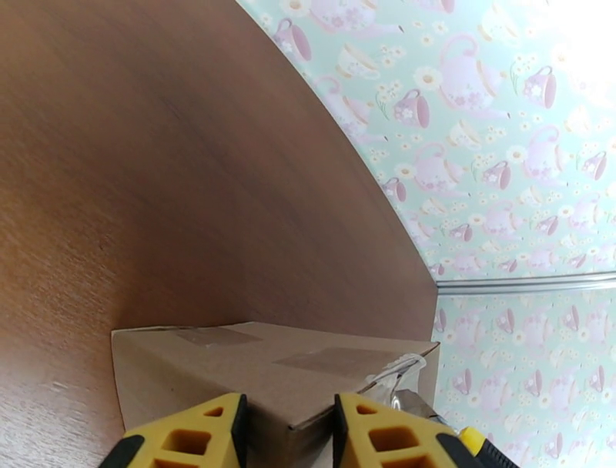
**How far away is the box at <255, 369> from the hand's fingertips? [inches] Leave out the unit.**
1.6

